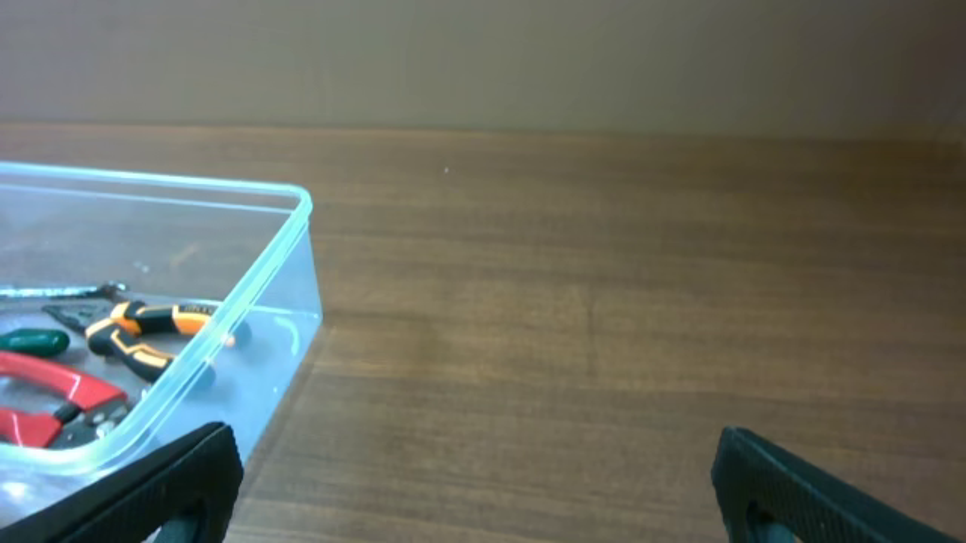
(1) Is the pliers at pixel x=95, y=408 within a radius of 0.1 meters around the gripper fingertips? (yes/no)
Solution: no
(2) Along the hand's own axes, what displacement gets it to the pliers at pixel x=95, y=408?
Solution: 0.211 meters to the left, 0.108 meters down, 0.137 meters forward
